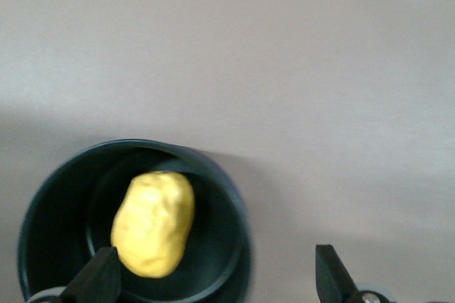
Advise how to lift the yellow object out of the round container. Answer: Lower the open gripper into the container and close it gently around the object's sides.
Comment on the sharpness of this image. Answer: Slightly soft and grainy
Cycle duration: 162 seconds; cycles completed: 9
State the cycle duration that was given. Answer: The cycle duration is 162 seconds.
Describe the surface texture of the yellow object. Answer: Lumpy and uneven
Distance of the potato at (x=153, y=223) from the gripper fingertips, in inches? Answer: 4.5
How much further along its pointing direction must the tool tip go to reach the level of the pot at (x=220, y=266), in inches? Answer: 5.3
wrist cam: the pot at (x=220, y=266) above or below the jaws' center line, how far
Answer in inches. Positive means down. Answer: 3.2
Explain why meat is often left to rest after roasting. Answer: Resting lets the juices settle so that less is lost when the meat is cut.
